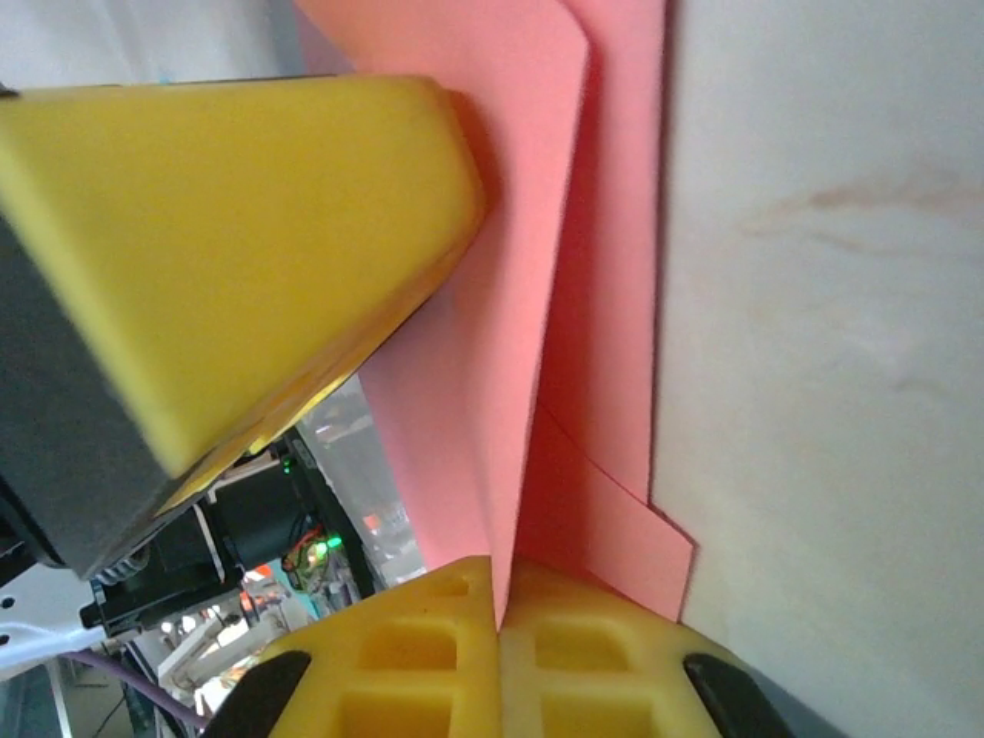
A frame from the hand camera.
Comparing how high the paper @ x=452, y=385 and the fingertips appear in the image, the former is higher.
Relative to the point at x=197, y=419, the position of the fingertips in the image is lower.
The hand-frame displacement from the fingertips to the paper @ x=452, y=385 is 0.7 cm left, 3.0 cm up and 0.9 cm forward.
